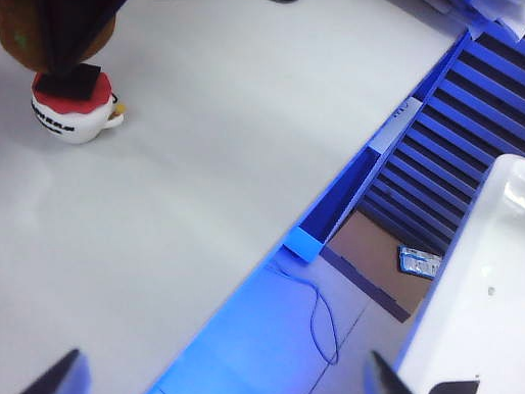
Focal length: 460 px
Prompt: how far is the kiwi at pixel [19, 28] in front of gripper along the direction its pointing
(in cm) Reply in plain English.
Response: The remaining forward travel before the fingers are even with the kiwi at pixel [19, 28] is 19.8 cm.

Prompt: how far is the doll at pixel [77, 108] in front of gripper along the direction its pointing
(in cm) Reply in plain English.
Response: The remaining forward travel before the fingers are even with the doll at pixel [77, 108] is 23.2 cm.

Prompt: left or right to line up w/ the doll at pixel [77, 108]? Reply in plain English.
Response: To bring the tool in line with the doll at pixel [77, 108], nudge it left.

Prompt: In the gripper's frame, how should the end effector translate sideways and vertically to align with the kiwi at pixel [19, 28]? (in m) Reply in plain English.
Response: Aligning the claw with the kiwi at pixel [19, 28] in the tool frame takes 0.130 m left and 0.024 m up.

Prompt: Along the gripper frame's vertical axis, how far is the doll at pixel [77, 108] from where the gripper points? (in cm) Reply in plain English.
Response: In the gripper's own frame, the vertical correction needed to align with the doll at pixel [77, 108] is 3.7 cm down.

